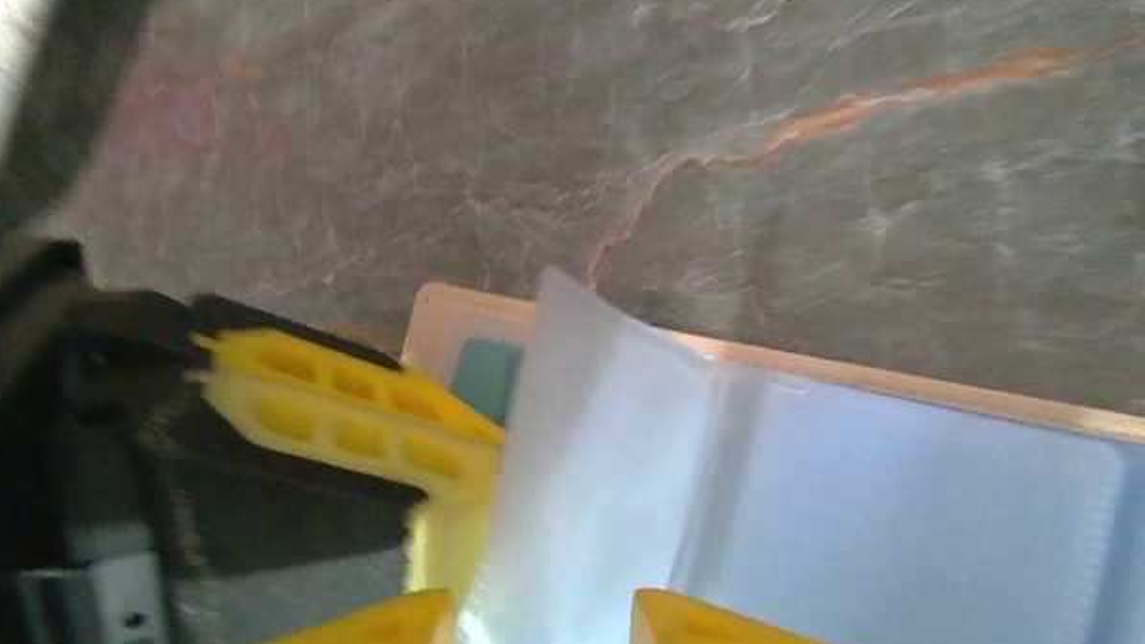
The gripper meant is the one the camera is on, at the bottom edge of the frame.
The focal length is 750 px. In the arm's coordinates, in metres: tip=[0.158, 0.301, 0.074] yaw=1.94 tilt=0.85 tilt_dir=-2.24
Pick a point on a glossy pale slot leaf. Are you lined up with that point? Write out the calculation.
Glossy pale slot leaf: pixel (593, 469)
Spot straight below the gripper: (696, 594)
Gap right in the picture ≈ -0.013 m
Gap up in the picture ≈ 0.022 m
Picture right, in the arm's axes = (cos(yaw), sin(yaw)) = (cos(1.94), sin(1.94)) = (-0.361, 0.933)
Picture up, in the arm's axes = (-sin(yaw), cos(yaw)) = (-0.933, -0.361)
Move = gap right × picture right + gap up × picture up = -0.013 × (-0.361, 0.933) + 0.022 × (-0.933, -0.361) = (-0.016, -0.020) m
New position = tip + move = (0.158, 0.301) + (-0.016, -0.020) = (0.142, 0.281) m
Length of the move = √((-0.016)² + (-0.020)²) = 0.026 m
Lined up (within 0.02 m)? 0.026 ≥ 0.02, so no
